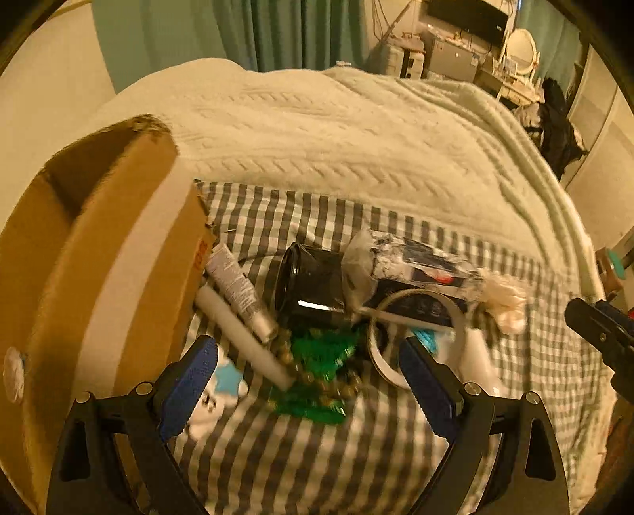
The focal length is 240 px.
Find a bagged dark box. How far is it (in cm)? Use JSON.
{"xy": [419, 261], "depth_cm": 17.7}
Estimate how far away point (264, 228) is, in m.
0.24
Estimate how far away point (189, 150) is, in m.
0.29
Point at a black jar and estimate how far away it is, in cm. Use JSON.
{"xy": [312, 287], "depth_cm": 17.9}
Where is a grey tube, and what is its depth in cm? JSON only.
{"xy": [237, 285], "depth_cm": 20.7}
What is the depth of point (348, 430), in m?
0.15
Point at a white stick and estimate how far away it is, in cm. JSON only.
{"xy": [246, 340], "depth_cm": 18.6}
